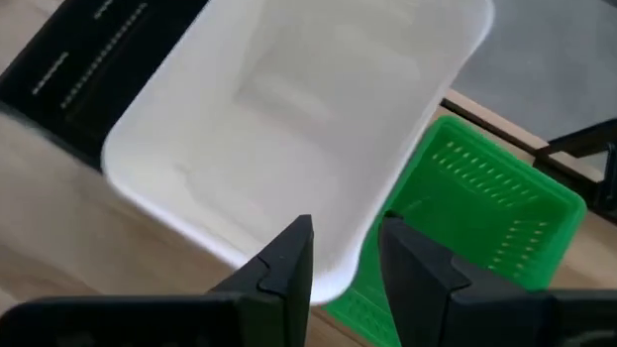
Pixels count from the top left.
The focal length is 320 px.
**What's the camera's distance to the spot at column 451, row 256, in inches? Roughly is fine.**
approximately 3 inches

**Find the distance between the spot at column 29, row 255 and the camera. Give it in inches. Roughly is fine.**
approximately 13 inches

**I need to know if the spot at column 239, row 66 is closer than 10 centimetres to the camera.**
nope

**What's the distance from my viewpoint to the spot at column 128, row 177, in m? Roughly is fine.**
approximately 0.18 metres

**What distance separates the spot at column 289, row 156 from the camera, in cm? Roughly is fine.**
approximately 27 centimetres

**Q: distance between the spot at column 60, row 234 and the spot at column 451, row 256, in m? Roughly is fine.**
approximately 0.38 metres

